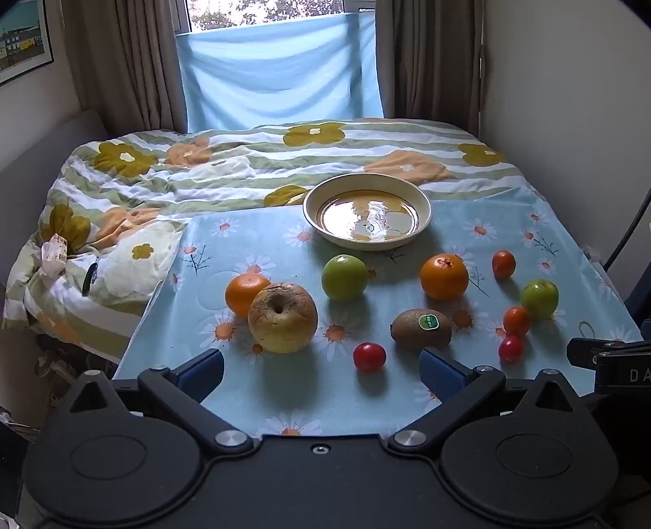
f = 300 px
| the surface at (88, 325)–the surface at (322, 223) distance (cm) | 72.2 |
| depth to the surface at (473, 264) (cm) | 39.2 |
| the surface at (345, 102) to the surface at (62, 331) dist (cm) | 171.5 |
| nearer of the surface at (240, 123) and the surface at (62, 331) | surface at (62, 331) |
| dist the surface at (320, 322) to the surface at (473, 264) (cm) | 23.2 |
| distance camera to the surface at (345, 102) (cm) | 150.5 |
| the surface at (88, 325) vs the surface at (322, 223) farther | surface at (88, 325) |
